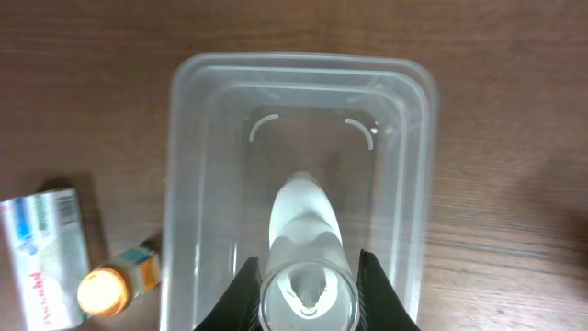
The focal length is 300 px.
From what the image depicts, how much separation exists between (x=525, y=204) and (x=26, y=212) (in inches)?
16.16

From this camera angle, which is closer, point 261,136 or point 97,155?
point 261,136

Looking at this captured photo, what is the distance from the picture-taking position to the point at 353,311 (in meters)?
0.062

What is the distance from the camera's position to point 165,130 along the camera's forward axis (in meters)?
0.265

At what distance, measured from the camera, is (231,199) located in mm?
258

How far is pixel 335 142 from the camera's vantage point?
0.798 feet

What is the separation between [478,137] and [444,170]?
3.5cm

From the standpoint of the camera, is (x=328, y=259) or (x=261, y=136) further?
(x=261, y=136)

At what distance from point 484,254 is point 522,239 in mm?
29

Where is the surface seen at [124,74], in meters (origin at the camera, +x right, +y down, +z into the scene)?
(-0.151, -0.082, 0.268)

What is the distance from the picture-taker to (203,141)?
0.187 m

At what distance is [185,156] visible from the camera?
0.550ft

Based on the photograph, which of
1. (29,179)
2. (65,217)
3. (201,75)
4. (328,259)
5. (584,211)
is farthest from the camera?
(29,179)

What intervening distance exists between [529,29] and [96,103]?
1.195 ft

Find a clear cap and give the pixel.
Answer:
(305,244)

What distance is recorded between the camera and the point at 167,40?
0.260 metres

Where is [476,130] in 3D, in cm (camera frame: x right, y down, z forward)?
(14.2, -2.6, 22.8)

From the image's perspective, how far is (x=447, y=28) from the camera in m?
0.227
